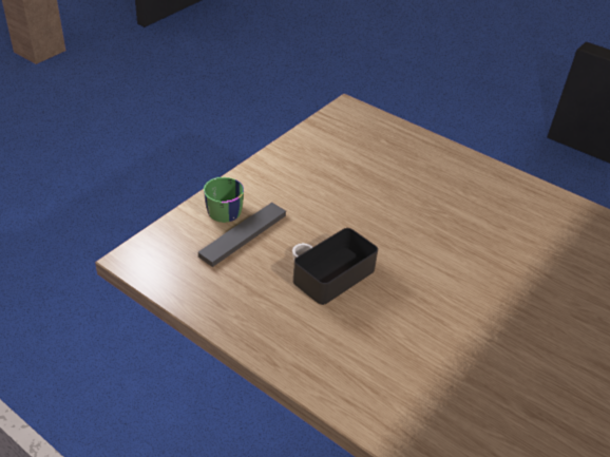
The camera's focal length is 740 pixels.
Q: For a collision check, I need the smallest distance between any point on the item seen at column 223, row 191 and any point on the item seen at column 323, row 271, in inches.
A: 6.1 inches.
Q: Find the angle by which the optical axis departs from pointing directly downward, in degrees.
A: 49 deg.
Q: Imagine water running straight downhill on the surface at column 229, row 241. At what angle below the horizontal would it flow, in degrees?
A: 1 deg.
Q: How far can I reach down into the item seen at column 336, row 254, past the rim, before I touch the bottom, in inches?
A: 1.6 inches.
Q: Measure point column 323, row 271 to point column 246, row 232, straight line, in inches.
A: 5.6 inches.
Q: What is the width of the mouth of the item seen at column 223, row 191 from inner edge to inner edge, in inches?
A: 2.4 inches.
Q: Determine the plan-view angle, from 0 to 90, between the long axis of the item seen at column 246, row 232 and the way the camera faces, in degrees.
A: 38 deg.
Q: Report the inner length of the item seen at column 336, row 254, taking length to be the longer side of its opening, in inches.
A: 4.6 inches.
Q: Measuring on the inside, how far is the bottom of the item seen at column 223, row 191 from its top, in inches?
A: 1.7 inches.
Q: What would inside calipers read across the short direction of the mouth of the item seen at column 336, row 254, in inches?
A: 2.6 inches.
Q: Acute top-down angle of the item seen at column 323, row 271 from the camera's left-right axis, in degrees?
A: 44 deg.
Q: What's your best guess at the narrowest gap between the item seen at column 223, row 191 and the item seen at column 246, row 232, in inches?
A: 0.7 inches.
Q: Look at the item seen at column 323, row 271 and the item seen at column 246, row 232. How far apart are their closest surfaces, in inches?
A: 4.1 inches.
